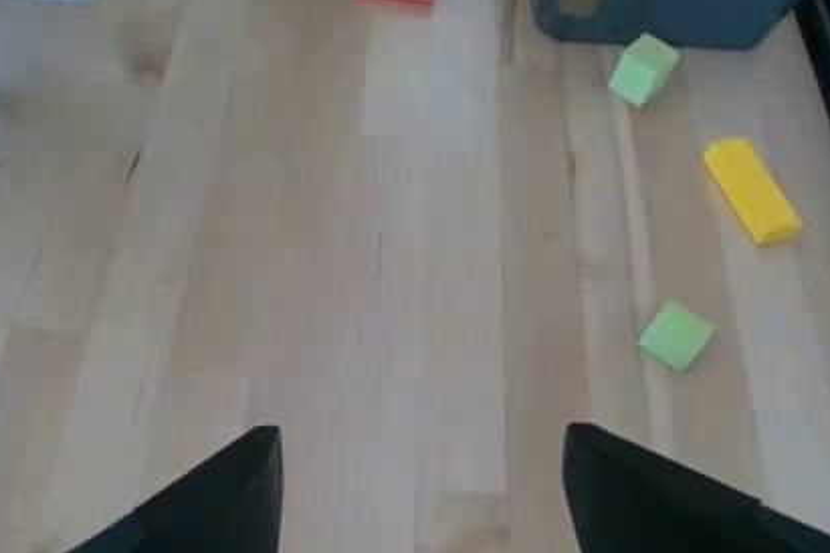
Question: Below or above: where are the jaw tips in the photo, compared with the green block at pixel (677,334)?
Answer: below

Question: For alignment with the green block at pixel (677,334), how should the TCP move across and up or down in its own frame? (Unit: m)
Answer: right 0.169 meters; down 0.066 meters

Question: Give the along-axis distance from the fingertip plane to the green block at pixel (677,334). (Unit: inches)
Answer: 10.1 inches

